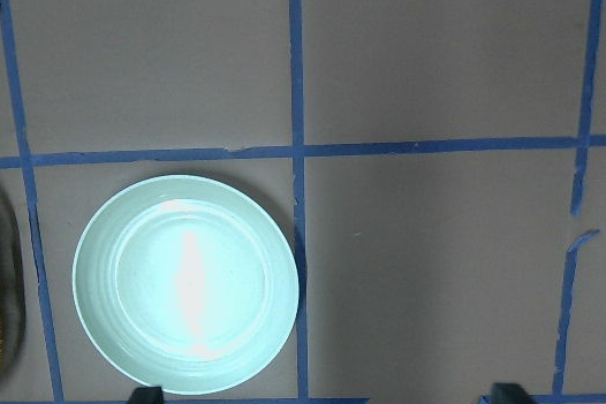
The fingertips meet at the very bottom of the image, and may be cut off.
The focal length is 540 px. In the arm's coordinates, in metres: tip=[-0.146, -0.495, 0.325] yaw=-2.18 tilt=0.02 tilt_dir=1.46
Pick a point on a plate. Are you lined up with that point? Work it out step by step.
Plate: pixel (187, 276)
Going straight down, the gripper lands at: (314, 233)
Error right in the picture: about -0.115 m
Error up in the picture: about -0.038 m
Picture right, in the arm's axes = (cos(yaw), sin(yaw)) = (cos(-2.18), sin(-2.18)) = (-0.572, -0.820)
Picture up, in the arm's axes = (-sin(yaw), cos(yaw)) = (0.820, -0.572)
Move = error right * picture right + error up * picture up = -0.115 * (-0.572, -0.820) + (-0.038) * (0.820, -0.572) = (0.035, 0.116) m
Target = tip + move = (-0.146, -0.495) + (0.035, 0.116) = (-0.111, -0.379) m
Distance to move = sqrt(0.035^2 + 0.116^2) = 0.121 m
Lined up (within 0.02 m)? 0.121 >= 0.02, so no
